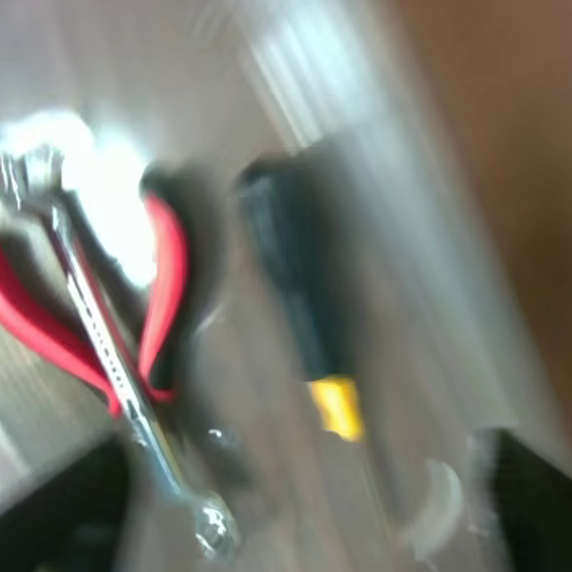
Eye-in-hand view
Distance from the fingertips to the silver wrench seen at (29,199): 15.4 cm.
